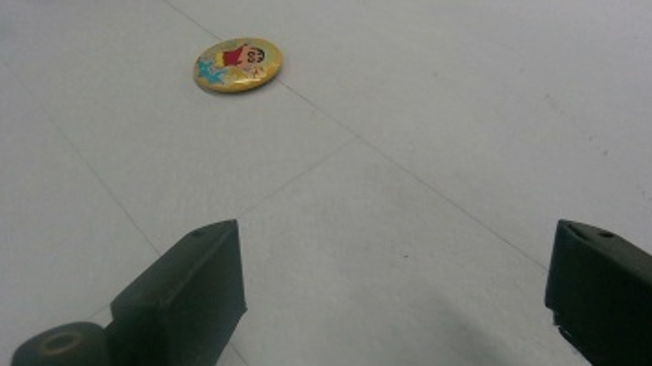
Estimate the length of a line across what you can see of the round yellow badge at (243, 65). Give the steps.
Actual span ≈ 4.2 cm
Endpoints: (195, 65), (280, 65)
Span in pixels = 280 − 195 = 85 px
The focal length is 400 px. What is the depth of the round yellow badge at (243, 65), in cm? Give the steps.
Depth = focal length × actual span / span in pixels = 400 × 4.2 / 85 = 19.8 cm
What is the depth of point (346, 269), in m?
0.140
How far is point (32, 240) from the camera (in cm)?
14.4
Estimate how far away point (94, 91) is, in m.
0.194
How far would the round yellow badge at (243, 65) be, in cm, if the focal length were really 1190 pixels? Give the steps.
Depth = focal length × actual span / span in pixels = 1190 × 4.2 / 85 = 58.8 cm
